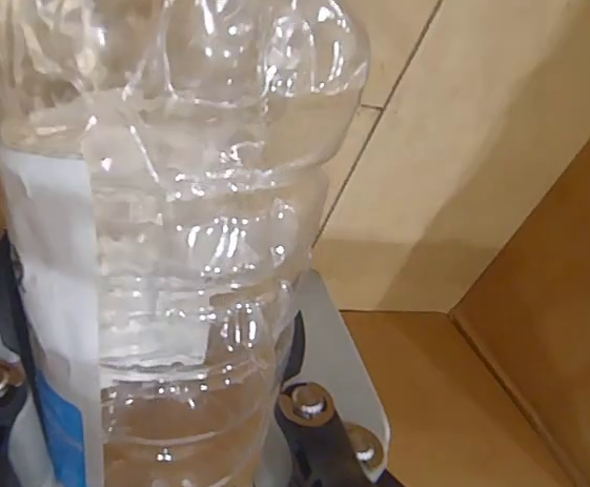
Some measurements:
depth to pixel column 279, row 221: 0.083 metres.
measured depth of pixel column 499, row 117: 0.252 metres.
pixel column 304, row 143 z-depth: 0.080 metres.
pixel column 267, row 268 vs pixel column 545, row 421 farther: Pixel column 545, row 421.
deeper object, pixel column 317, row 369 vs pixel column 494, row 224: Pixel column 494, row 224.
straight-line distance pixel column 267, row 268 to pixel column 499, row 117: 0.199 metres.
